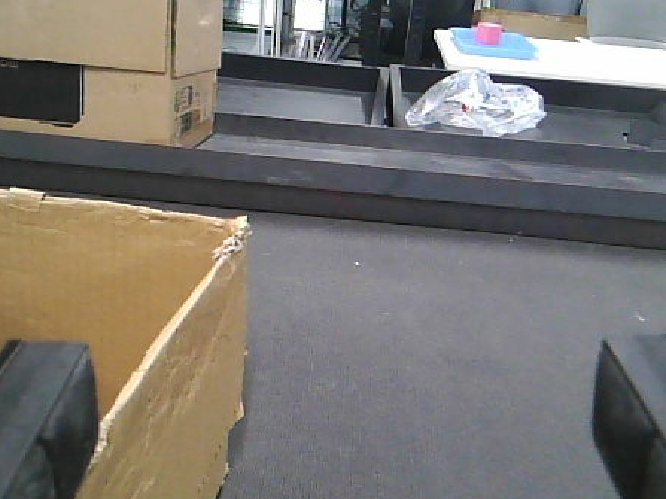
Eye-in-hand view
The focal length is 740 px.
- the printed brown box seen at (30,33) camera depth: 34.6 inches.
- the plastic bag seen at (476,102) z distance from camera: 63.8 inches.
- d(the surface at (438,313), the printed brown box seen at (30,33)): 23.2 inches.
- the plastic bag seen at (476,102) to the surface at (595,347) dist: 39.1 inches.
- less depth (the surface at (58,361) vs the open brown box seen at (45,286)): The surface at (58,361).
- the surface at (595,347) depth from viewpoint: 28.5 inches.
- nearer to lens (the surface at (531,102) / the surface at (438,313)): The surface at (438,313).
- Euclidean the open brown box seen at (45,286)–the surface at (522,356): 16.8 inches.
